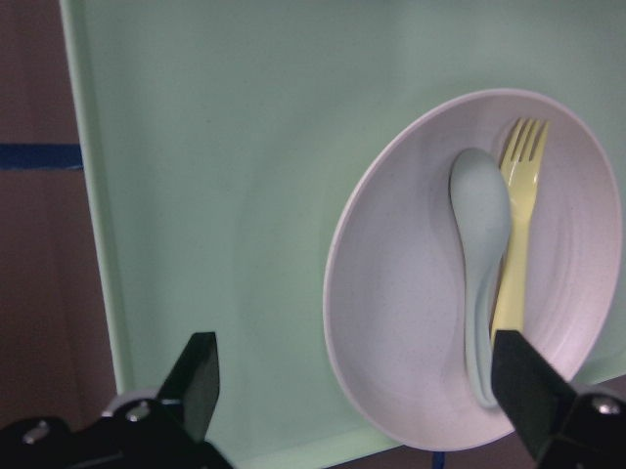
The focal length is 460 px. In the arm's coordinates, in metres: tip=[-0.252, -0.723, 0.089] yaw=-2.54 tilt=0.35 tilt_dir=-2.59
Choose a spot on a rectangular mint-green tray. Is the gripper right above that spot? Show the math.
Rectangular mint-green tray: pixel (236, 119)
Spot straight below the gripper: (296, 280)
Gap right in the picture ≈ -0.025 m
Gap up in the picture ≈ 0.078 m
Picture right, in the arm's axes = (cos(yaw), sin(yaw)) = (cos(-2.54), sin(-2.54)) = (-0.824, -0.566)
Picture up, in the arm's axes = (-sin(yaw), cos(yaw)) = (0.566, -0.824)
Move = gap right × picture right + gap up × picture up = -0.025 × (-0.824, -0.566) + 0.078 × (0.566, -0.824) = (0.065, -0.050) m
Goal = tip + move = (-0.252, -0.723) + (0.065, -0.050) = (-0.187, -0.773) m
Length of the move = √(0.065² + (-0.050)²) = 0.082 m
Lined up (within 0.02 m)? 0.082 ≥ 0.02, so no
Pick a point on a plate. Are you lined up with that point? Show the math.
Plate: pixel (394, 266)
Spot straight below the gripper: (296, 280)
Gap right in the picture ≈ 0.054 m
Gap up in the picture ≈ 0.001 m
Picture right, in the arm's axes = (cos(yaw), sin(yaw)) = (cos(-2.54), sin(-2.54)) = (-0.824, -0.566)
Picture up, in the arm's axes = (-sin(yaw), cos(yaw)) = (0.566, -0.824)
Move = gap right × picture right + gap up × picture up = 0.054 × (-0.824, -0.566) + 0.001 × (0.566, -0.824) = (-0.044, -0.031) m
Goal = tip + move = (-0.252, -0.723) + (-0.044, -0.031) = (-0.296, -0.754) m
Length of the move = √((-0.044)² + (-0.031)²) = 0.054 m
Lined up (within 0.02 m)? 0.054 ≥ 0.02, so no
